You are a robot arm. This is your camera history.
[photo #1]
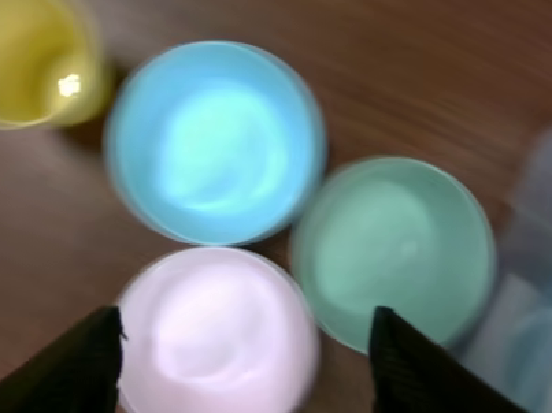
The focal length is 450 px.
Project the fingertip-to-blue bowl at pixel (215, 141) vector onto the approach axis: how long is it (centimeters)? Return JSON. {"value_cm": 21.2}
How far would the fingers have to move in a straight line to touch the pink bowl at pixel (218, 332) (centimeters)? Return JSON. {"value_cm": 22.4}
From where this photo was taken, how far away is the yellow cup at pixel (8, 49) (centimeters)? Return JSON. {"value_cm": 25.7}
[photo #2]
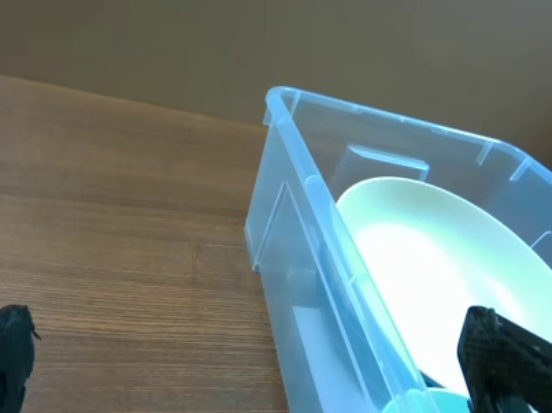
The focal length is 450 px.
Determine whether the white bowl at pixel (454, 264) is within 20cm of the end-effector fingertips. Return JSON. {"value": false}
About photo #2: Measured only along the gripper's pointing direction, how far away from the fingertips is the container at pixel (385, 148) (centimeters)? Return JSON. {"value_cm": 31.9}
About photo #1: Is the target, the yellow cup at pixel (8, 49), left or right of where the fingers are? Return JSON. {"value": "left"}
